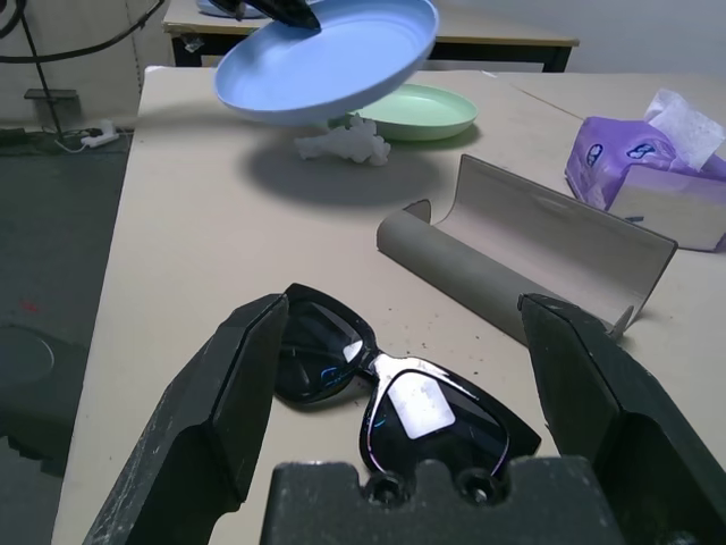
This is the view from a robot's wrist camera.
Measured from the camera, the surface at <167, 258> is 0.27m away.
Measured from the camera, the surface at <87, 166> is 2.01m away.
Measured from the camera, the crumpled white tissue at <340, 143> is 0.42m away.
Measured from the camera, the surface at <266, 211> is 0.34m away.
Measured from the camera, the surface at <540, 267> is 0.31m away.
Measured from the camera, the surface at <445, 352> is 0.24m away.
